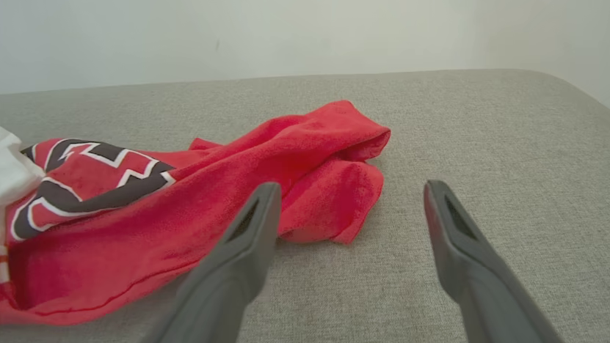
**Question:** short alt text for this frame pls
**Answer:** Red fabric on a grey surface, between and beside gripper fingers

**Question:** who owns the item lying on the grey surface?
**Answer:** can't tell from the photo

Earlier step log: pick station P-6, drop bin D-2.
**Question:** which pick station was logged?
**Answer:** P-6

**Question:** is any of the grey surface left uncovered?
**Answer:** yes, the right side is bare

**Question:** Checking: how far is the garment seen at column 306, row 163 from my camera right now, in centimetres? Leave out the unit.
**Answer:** 21.0

